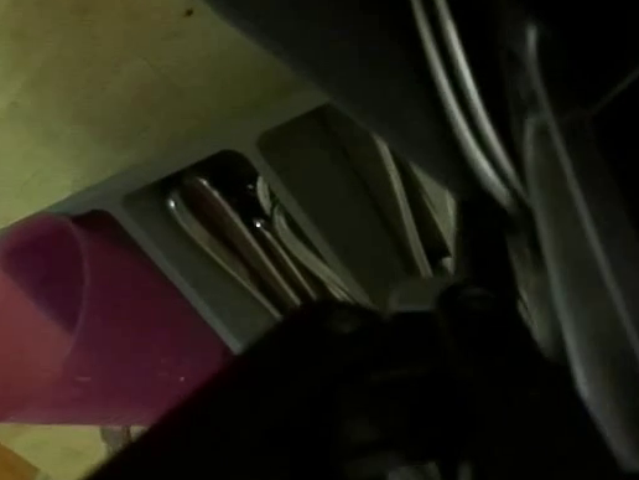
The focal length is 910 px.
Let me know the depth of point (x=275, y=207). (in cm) 35.6 cm
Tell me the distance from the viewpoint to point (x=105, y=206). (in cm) 35.1 cm
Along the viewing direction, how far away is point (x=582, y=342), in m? 0.141 m
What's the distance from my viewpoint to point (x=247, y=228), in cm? 36.2 cm
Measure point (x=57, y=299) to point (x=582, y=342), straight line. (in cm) 28.9 cm
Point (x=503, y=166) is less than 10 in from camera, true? yes
